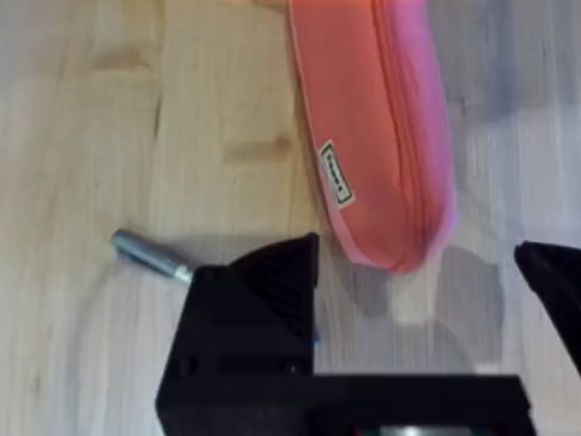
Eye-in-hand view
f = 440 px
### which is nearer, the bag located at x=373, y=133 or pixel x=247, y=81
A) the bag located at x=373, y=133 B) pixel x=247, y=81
A

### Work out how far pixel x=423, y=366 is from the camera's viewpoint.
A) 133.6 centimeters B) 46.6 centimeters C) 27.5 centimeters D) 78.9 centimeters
C

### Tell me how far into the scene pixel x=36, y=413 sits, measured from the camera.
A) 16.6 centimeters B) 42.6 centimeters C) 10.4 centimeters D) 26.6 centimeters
D

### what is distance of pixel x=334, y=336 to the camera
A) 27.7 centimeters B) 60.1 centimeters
A

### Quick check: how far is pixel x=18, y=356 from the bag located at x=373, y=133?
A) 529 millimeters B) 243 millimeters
B

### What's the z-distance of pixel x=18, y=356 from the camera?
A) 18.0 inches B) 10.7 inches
B

